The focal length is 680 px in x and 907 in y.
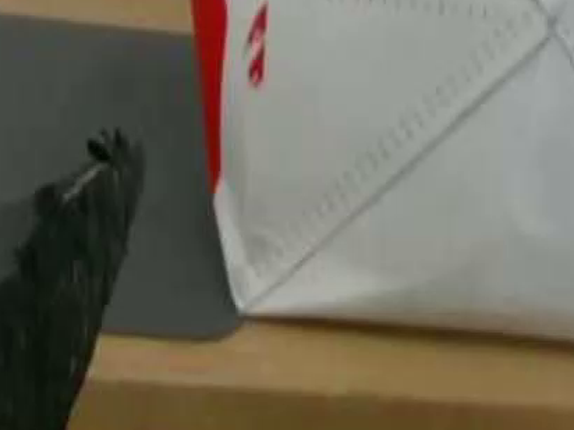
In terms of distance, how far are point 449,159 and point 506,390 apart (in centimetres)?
6.3

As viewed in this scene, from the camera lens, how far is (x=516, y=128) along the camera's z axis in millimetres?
226

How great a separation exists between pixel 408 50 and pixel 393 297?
6.7 cm

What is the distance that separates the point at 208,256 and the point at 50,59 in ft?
0.95

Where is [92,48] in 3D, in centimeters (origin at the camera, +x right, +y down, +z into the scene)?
(-15.3, -10.2, 56.4)

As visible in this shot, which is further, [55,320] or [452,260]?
[452,260]

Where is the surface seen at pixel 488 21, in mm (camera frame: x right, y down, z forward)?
(69, -49, 221)

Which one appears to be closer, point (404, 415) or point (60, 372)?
point (60, 372)

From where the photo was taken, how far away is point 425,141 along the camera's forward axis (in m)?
0.23

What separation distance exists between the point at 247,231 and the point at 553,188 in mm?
111

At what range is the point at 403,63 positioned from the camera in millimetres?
230

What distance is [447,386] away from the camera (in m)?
0.23

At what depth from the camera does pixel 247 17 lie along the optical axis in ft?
0.80

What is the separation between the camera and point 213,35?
263 mm

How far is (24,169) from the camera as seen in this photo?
362 mm

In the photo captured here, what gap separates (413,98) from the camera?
0.758ft

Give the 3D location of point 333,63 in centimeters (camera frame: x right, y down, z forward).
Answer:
(1.7, -4.0, 23.5)

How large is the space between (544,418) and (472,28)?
0.336 ft

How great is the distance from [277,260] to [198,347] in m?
0.04

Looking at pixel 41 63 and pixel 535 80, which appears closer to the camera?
pixel 535 80

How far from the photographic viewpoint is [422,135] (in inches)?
9.15

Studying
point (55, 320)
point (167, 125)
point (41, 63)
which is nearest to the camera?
point (55, 320)

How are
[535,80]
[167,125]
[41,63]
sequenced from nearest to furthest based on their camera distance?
[535,80] → [167,125] → [41,63]
